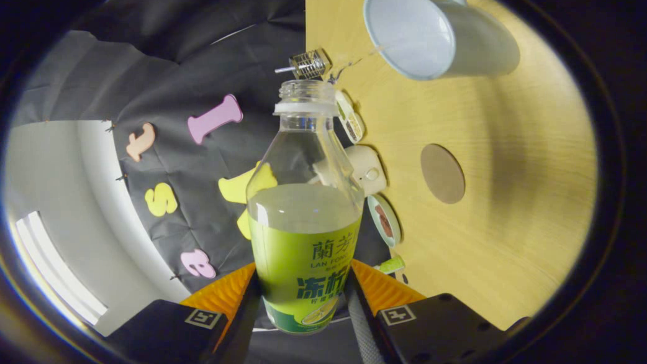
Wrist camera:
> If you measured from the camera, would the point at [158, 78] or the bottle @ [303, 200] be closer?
The bottle @ [303, 200], by the look of it.
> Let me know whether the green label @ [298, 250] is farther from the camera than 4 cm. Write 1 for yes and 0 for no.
1
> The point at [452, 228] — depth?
33.5 cm.
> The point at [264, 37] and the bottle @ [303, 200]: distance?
Approximately 99.9 cm.
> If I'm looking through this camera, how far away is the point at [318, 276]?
I'd estimate 8.6 cm.
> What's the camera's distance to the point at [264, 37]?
It's 65.4 cm away.
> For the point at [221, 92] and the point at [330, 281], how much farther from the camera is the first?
Roughly 64.7 cm.
